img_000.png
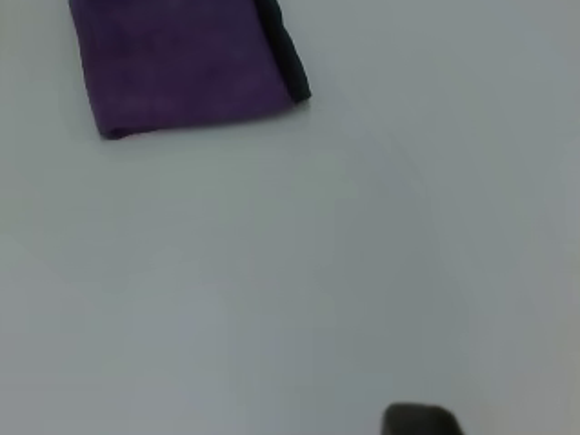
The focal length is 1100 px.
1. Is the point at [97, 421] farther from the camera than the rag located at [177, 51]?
no
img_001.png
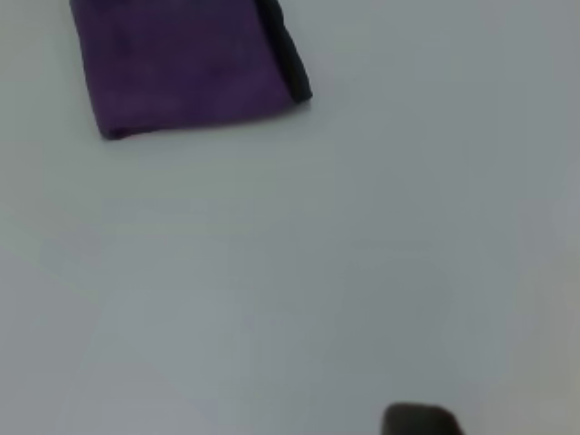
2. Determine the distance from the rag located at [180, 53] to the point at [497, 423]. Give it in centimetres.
24.6cm
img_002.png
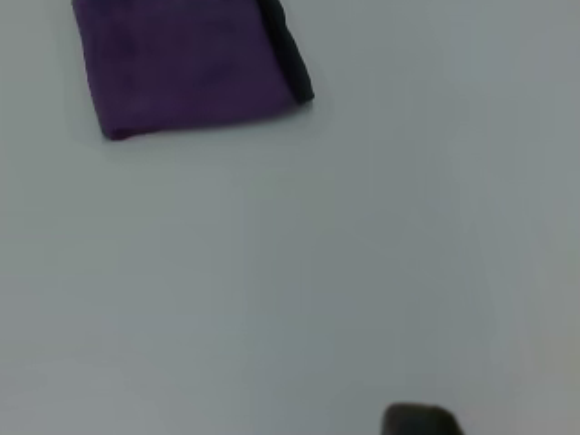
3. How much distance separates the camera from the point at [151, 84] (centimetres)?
57.2cm
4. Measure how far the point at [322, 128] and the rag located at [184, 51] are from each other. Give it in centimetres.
8.5cm
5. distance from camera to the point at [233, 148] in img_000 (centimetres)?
56.1cm
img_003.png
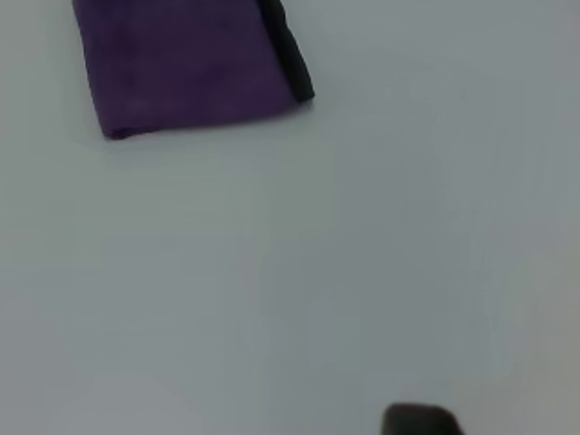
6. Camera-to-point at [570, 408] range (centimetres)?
50.4cm
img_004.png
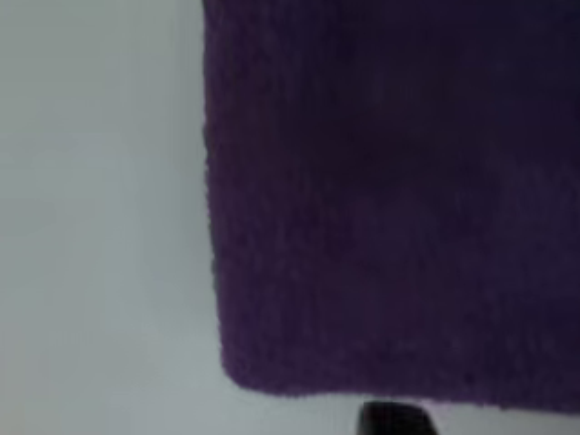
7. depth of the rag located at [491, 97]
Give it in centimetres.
19.1cm
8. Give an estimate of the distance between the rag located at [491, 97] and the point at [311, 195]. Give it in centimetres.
3.5cm
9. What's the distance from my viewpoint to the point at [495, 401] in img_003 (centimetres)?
50.3cm
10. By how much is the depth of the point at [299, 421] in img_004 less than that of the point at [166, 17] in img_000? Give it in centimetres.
37.5cm
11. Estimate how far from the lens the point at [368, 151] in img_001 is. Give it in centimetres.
56.6cm
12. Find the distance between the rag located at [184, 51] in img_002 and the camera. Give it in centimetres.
58.4cm
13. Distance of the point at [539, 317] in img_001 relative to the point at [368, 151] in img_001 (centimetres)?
11.6cm
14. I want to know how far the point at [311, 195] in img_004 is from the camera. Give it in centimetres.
19.7cm
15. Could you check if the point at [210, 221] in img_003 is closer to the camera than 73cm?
yes
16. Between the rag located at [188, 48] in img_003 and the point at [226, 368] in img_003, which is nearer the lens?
the point at [226, 368] in img_003
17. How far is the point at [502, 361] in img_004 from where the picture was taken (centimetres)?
20.4cm
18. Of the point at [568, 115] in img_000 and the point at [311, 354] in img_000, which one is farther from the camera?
the point at [568, 115] in img_000
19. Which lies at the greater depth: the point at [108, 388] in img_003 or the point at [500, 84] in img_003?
the point at [500, 84] in img_003
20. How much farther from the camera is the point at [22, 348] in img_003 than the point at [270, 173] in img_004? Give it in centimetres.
30.8cm
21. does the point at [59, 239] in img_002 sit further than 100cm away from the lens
no
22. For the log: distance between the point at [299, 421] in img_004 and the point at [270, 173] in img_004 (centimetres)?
5.6cm
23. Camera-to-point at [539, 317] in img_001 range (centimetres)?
52.6cm
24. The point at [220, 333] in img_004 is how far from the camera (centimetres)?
20.4cm
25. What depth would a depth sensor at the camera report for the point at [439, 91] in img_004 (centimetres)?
19.0cm
